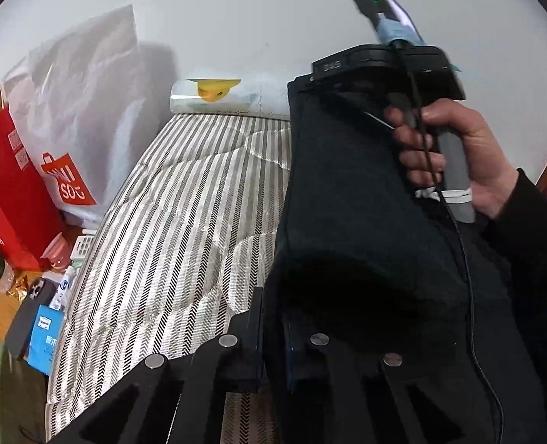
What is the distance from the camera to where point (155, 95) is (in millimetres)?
268

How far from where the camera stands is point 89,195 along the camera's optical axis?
25.3 cm

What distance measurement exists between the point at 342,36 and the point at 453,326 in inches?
14.08

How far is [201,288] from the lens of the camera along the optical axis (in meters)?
0.132

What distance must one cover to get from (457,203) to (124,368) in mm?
255

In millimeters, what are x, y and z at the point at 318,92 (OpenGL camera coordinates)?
(54, 155, -251)

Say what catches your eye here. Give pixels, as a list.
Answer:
- black cloth shirt [352, 204]
- black sleeve [536, 243]

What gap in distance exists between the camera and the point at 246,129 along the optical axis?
0.862 feet

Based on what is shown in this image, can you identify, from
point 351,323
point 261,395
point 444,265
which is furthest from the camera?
point 444,265

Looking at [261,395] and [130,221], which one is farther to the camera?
[130,221]

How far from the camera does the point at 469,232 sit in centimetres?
16.6

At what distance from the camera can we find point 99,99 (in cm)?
20.2

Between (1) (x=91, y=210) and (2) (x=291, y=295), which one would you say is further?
(1) (x=91, y=210)

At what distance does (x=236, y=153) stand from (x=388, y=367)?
0.217 meters

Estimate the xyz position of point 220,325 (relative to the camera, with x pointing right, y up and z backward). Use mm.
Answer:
(-29, -56, -118)

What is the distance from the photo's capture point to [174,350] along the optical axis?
0.103 m

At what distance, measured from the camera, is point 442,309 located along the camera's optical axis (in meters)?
0.120

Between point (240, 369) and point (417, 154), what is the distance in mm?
191
